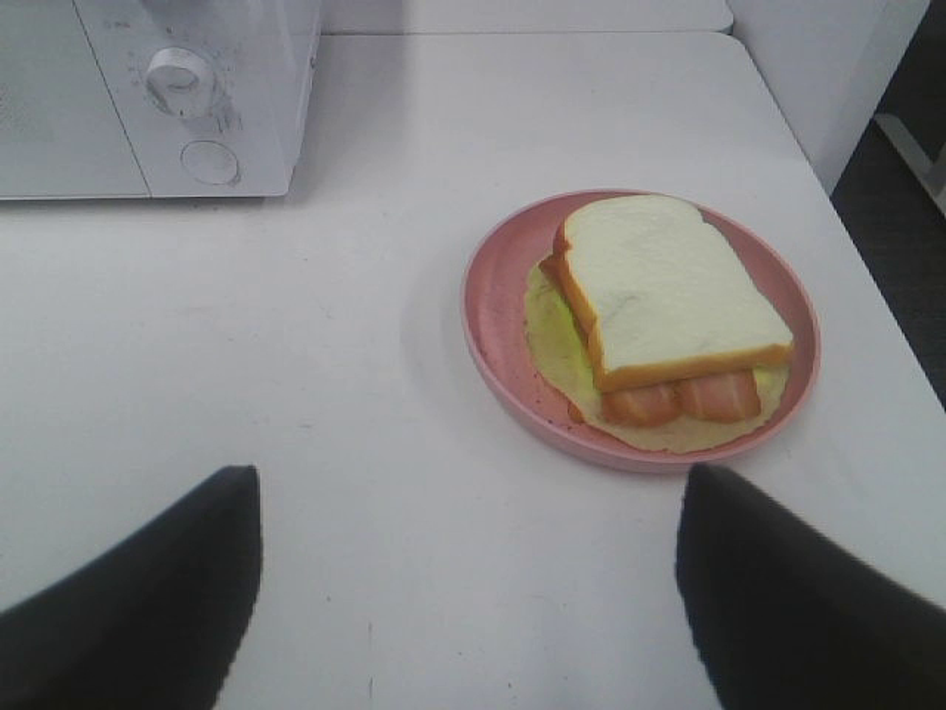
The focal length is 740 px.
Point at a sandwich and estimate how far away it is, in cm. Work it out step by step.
Position in the image: (652, 326)
Edge pixels: (569, 216), (727, 440)
Size in pixels = √((727 - 569)² + (440 - 216)²) = 274 px
Real size ≈ 15.9 cm
Distance = focal length · real size / size in pixels = 740 · 15.9 / 274 = 42.9 cm
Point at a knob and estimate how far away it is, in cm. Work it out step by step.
Position in the image: (179, 77)
Edge pixels: (167, 112), (196, 54)
Size in pixels = √((196 - 167)² + (112 - 54)²) = 65 px
Real size ≈ 3.8 cm
Distance = focal length · real size / size in pixels = 740 · 3.8 / 65 = 43.3 cm
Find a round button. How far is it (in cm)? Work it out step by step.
Position in the image: (209, 161)
Edge pixels: (182, 162), (238, 162)
Size in pixels = 238 - 182 = 56 px
Real size ≈ 3.6 cm
Distance = focal length · real size / size in pixels = 740 · 3.6 / 56 = 47.6 cm
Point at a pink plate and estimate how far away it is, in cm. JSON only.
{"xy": [494, 284], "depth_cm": 46.7}
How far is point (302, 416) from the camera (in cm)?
41.7
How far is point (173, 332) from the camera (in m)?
0.45
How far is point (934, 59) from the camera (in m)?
1.86
